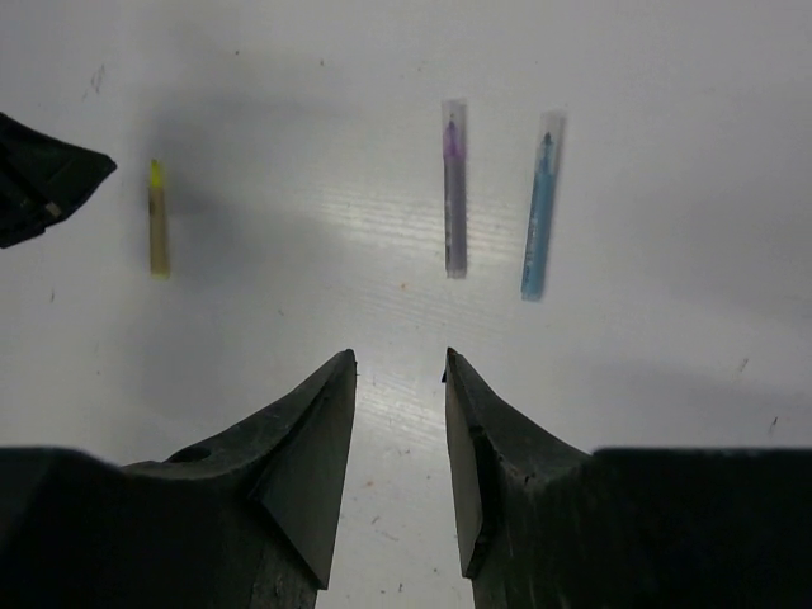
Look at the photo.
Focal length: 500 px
Does the blue pen at x=539, y=225 appear somewhere other than right of the photo's centre?
no
Turn the image upside down: which of the grey-purple pen at x=454, y=117 or the blue pen at x=539, y=225 would now appear higher?
the blue pen
